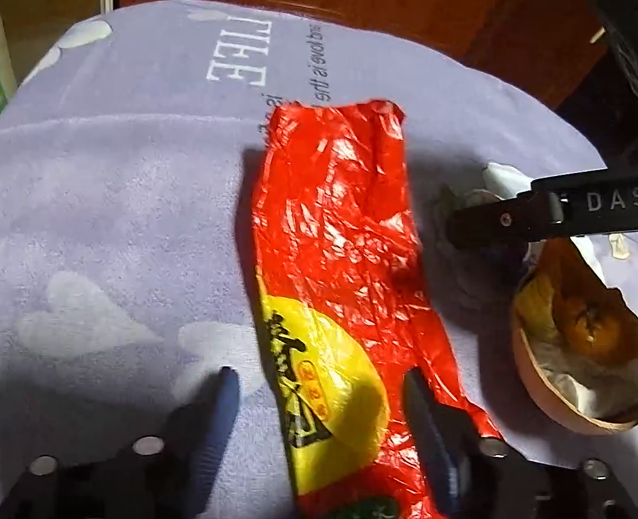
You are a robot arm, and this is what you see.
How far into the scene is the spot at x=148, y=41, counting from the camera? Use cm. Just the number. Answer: 21.1
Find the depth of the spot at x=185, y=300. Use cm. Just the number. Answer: 13.6
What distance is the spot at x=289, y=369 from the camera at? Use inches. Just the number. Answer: 4.9
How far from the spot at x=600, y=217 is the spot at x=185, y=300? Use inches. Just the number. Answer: 5.9
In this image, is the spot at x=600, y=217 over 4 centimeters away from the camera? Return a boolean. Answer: true
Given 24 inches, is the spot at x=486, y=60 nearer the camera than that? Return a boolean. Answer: false
